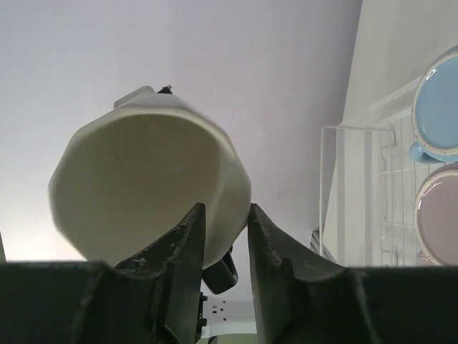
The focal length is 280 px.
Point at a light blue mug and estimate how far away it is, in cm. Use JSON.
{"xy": [434, 110], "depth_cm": 26.5}
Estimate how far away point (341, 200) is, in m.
0.704
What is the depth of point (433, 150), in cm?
26.3
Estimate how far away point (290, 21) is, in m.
0.696
